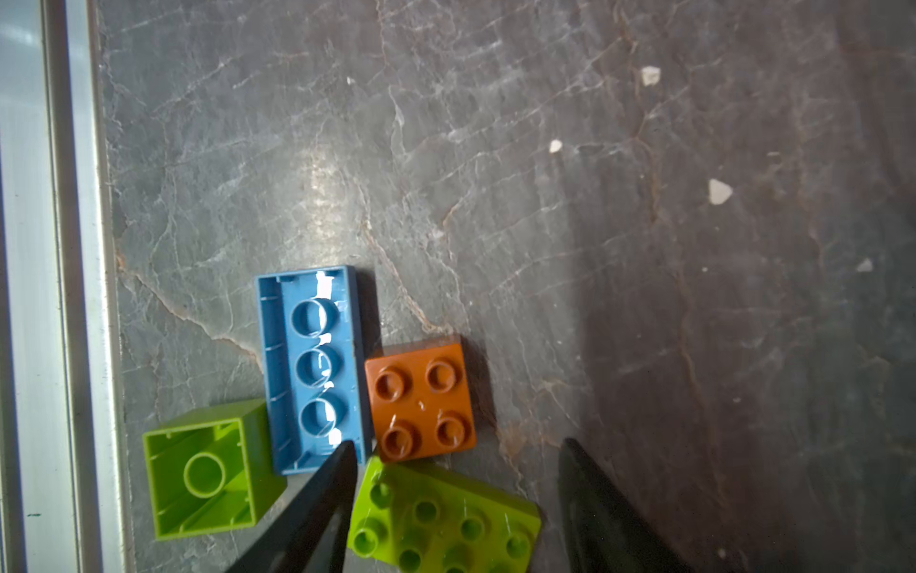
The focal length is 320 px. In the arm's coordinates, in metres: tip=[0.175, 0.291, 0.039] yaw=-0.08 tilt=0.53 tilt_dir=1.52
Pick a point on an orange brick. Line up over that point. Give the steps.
Orange brick: at (421, 399)
Spot straight below the gripper: (449, 454)
Gap right in the image ≈ -0.009 m
Gap up in the image ≈ 0.014 m
Image right, in the arm's axes = (cos(yaw), sin(yaw)) = (cos(-0.08), sin(-0.08)) = (0.997, -0.080)
Image up, in the arm's axes = (-sin(yaw), cos(yaw)) = (0.080, 0.997)
Move = gap right · image right + gap up · image up = -0.009 · (0.997, -0.080) + 0.014 · (0.080, 0.997) = (-0.008, 0.015) m
Goal = tip + move = (0.175, 0.291) + (-0.008, 0.015) = (0.167, 0.306) m
Distance to move = √((-0.008)² + 0.015²) = 0.017 m
Lined up to begin with (within 0.02 m)? 0.017 < 0.02, so yes
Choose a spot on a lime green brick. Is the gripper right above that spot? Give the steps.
Lime green brick: at (447, 516)
Spot straight below the gripper: (449, 454)
Gap right in the image ≈ -0.001 m
Gap up in the image ≈ -0.026 m
Image right, in the arm's axes = (cos(yaw), sin(yaw)) = (cos(-0.08), sin(-0.08)) = (0.997, -0.080)
Image up, in the arm's axes = (-sin(yaw), cos(yaw)) = (0.080, 0.997)
Move = gap right · image right + gap up · image up = -0.001 · (0.997, -0.080) + (-0.026) · (0.080, 0.997) = (-0.003, -0.026) m
Goal = tip + move = (0.175, 0.291) + (-0.003, -0.026) = (0.172, 0.265) m
Distance to move = √((-0.003)² + (-0.026)²) = 0.026 m
Lined up (within 0.02 m)? 0.026 ≥ 0.02, so no
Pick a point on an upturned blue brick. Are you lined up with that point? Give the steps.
Upturned blue brick: at (313, 366)
Spot straight below the gripper: (449, 454)
Gap right in the image ≈ -0.048 m
Gap up in the image ≈ 0.022 m
Image right, in the arm's axes = (cos(yaw), sin(yaw)) = (cos(-0.08), sin(-0.08)) = (0.997, -0.080)
Image up, in the arm's axes = (-sin(yaw), cos(yaw)) = (0.080, 0.997)
Move = gap right · image right + gap up · image up = -0.048 · (0.997, -0.080) + 0.022 · (0.080, 0.997) = (-0.046, 0.026) m
Goal = tip + move = (0.175, 0.291) + (-0.046, 0.026) = (0.129, 0.317) m
Distance to move = √((-0.046)² + 0.026²) = 0.053 m
Lined up (within 0.02 m)? 0.053 ≥ 0.02, so no
